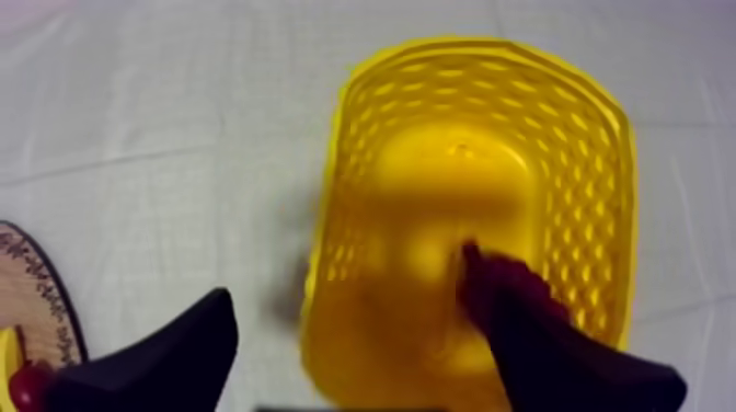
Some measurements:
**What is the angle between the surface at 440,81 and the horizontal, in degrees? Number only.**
87

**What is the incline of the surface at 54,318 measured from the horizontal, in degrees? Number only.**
7

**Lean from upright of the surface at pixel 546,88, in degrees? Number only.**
3

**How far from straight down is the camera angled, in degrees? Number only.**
10

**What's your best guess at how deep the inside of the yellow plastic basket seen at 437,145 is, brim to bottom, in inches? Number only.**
4.0

